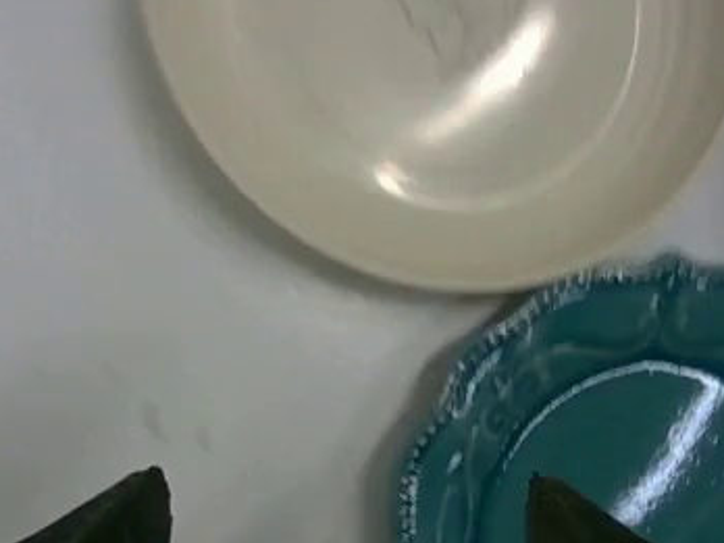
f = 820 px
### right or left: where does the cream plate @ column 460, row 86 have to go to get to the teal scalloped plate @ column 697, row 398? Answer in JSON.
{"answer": "right"}

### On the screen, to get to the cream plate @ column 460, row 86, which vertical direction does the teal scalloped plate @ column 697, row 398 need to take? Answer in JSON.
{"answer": "up"}

